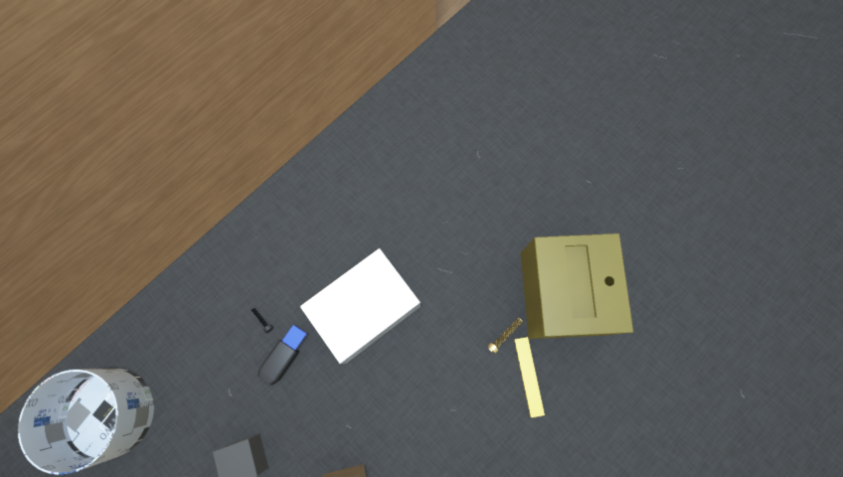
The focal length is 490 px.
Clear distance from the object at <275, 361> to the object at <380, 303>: 1.2 centimeters
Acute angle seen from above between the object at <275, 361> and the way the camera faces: 35°
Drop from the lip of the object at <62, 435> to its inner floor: 4.7 centimeters
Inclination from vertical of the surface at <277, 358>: 90°
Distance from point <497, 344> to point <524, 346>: 2.3 centimeters
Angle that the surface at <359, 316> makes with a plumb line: 90°
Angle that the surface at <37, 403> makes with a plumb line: 0°
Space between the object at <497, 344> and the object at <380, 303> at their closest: 6.5 centimeters
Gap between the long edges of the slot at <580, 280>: 1.8 centimeters
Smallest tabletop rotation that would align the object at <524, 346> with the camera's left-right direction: 80°
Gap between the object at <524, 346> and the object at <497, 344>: 0.4 centimeters
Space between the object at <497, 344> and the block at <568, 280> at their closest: 0.4 centimeters
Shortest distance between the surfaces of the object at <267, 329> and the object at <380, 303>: 3.3 centimeters
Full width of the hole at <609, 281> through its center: 0.8 centimeters
